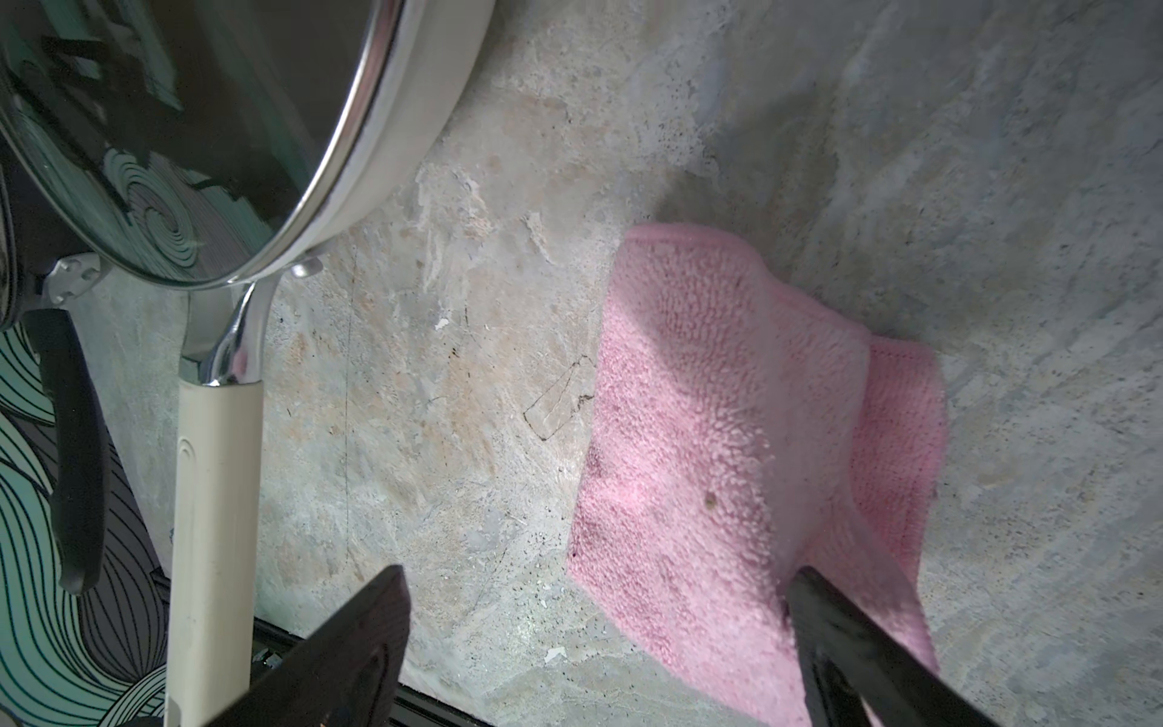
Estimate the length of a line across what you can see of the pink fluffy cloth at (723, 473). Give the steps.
Physical span ≈ 11.7 cm
Edge pixels: (588, 453), (927, 504)
Span in pixels = sqrt((927 - 588)^2 + (504 - 453)^2) = 343 px
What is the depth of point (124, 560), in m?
0.531
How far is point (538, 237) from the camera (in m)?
0.194
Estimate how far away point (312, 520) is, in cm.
35.1
